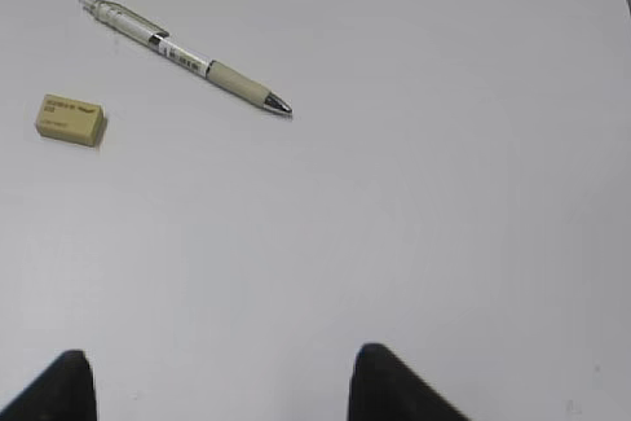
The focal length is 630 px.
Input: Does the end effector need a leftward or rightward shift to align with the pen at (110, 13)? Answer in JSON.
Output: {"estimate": "left"}
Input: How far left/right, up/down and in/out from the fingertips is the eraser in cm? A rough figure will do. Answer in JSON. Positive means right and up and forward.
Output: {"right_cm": -8, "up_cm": 0, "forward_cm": 25}
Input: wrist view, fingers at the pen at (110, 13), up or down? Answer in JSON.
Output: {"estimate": "up"}
